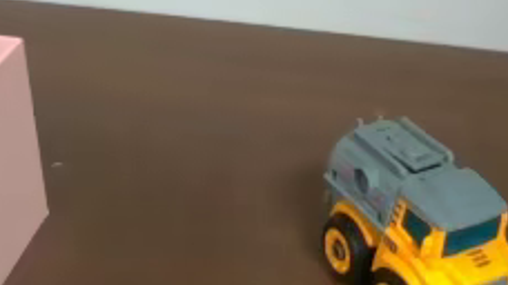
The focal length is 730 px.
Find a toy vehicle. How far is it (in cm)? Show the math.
Location: (417, 219)
Edge pixels: (368, 282), (484, 181)
Size in the image = √((484 - 368)² + (282 - 181)²) = 154 px
Physical size ≈ 6.9 cm
Distance = focal length · physical size / size in the image = 730 · 6.9 / 154 = 32.7 cm
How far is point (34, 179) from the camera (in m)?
0.376
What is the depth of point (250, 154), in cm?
45.6
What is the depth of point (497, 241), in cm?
32.0
